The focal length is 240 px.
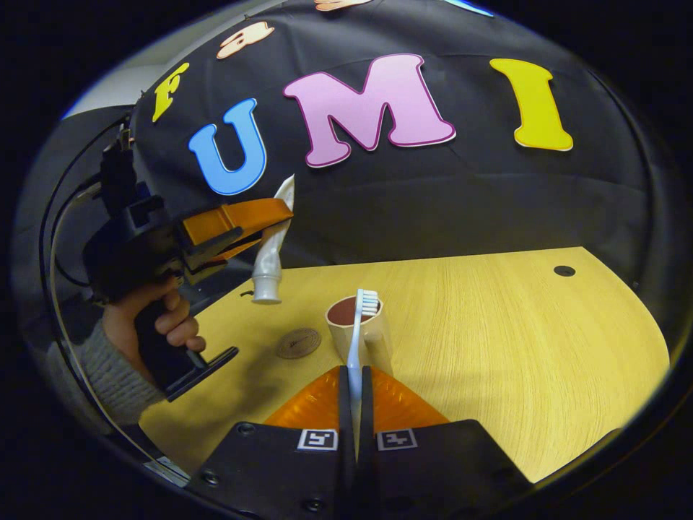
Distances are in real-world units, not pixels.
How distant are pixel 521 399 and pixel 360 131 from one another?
598 mm

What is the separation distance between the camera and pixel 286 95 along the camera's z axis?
0.431 meters

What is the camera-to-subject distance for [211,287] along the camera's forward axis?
851 millimetres

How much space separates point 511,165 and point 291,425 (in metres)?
0.579

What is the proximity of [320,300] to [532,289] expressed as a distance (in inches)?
17.83

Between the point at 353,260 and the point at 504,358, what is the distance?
51.6 cm

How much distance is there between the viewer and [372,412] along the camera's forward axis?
8.1 centimetres

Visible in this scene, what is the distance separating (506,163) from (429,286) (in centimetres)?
35.9

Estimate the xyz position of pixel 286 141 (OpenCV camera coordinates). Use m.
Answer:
(-0.156, -0.344, 0.508)

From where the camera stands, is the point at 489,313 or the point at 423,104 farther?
the point at 423,104

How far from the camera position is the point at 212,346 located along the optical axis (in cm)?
42.6

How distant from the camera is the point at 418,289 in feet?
1.482

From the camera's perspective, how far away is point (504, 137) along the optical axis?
1.116ft

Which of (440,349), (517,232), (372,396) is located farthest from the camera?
(517,232)

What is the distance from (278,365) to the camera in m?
0.334

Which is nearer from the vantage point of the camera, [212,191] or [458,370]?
[458,370]

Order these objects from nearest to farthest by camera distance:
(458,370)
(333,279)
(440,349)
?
(458,370), (440,349), (333,279)

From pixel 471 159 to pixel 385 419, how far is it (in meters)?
0.524

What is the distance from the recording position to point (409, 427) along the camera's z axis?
67 millimetres

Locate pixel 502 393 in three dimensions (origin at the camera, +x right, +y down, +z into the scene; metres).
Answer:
(0.172, 0.166, 0.170)

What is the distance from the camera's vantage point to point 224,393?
0.276 m

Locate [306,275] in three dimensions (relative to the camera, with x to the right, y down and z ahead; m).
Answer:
(-0.125, 0.054, 0.708)

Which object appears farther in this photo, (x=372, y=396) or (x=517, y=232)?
(x=517, y=232)
